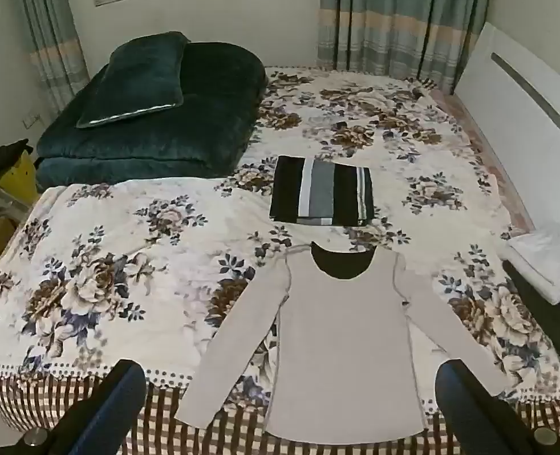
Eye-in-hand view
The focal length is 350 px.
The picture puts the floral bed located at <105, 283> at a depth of 32.9 centimetres.
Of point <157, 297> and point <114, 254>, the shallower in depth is point <157, 297>.
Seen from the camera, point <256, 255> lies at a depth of 32.9 centimetres.
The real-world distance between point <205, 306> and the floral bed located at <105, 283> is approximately 12.3 centimetres.
